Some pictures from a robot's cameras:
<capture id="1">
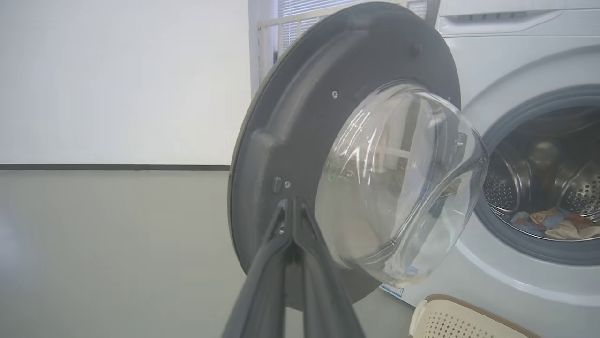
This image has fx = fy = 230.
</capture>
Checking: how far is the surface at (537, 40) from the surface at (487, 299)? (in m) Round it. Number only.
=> 0.53
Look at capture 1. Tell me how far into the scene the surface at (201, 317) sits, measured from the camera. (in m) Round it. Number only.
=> 0.61
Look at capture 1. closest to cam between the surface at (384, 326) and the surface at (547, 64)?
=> surface at (547, 64)
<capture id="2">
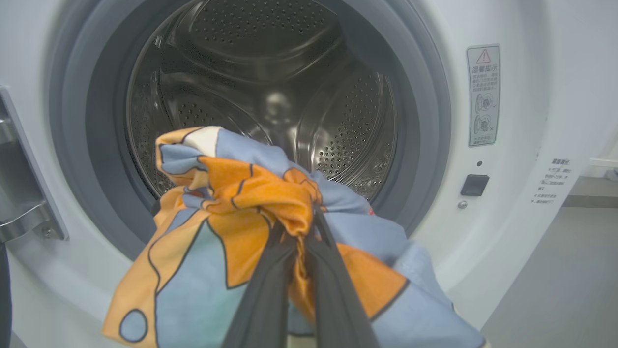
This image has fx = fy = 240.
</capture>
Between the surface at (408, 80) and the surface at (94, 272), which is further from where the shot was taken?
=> surface at (94, 272)
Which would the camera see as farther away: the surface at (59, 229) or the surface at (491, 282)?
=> surface at (491, 282)
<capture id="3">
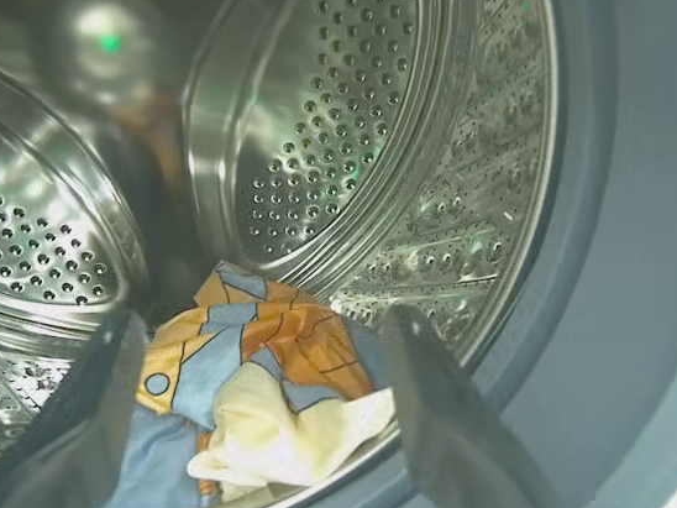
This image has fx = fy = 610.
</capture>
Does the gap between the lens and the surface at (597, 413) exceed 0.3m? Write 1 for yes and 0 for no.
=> 0
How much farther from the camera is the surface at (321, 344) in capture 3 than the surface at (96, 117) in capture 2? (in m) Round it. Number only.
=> 0.13
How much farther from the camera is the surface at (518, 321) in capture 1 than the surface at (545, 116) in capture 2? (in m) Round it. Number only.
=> 0.28
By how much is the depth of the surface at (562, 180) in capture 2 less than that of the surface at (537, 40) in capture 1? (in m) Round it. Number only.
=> 0.14
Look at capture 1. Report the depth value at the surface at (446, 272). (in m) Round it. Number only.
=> 0.53
